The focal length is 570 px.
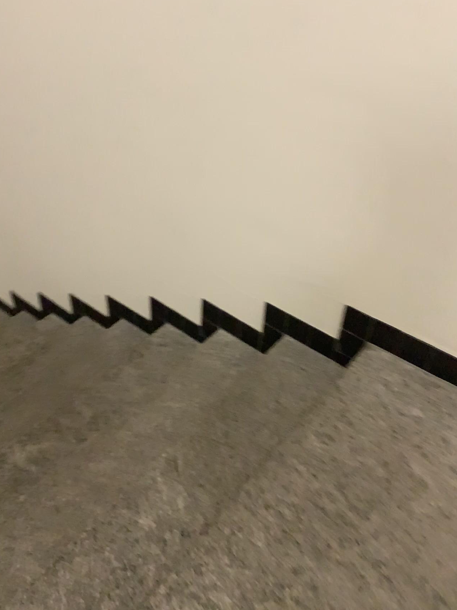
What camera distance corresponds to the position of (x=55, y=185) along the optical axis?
2512 millimetres

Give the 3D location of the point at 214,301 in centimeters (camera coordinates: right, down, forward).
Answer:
(-6, -2, 223)

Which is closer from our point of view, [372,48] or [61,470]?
[372,48]

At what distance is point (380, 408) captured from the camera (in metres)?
1.63

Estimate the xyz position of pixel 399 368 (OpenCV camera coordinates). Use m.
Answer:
(0.53, 0.19, 1.76)

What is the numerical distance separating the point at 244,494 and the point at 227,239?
91 cm

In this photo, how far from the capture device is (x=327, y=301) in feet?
6.13

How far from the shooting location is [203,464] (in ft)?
5.43

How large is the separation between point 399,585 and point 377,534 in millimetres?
117

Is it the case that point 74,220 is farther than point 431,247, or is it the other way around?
point 74,220

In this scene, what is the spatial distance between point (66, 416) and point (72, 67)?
128 centimetres

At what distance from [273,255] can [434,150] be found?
26.4 inches

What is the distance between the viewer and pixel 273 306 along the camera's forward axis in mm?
2039

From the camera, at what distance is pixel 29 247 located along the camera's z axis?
2958 mm

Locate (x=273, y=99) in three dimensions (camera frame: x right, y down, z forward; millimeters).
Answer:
(126, -578, 1598)

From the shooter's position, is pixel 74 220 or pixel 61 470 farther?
pixel 74 220

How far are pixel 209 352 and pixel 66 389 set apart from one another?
61 centimetres

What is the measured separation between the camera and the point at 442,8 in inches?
47.9

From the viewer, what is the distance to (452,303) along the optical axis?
1582 millimetres

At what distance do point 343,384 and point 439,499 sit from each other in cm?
42

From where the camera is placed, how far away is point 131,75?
74.3 inches

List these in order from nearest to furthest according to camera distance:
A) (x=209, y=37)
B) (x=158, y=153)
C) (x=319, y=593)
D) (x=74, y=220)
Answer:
(x=319, y=593)
(x=209, y=37)
(x=158, y=153)
(x=74, y=220)

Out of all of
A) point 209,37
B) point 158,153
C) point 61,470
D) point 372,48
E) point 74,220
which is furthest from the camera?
point 74,220
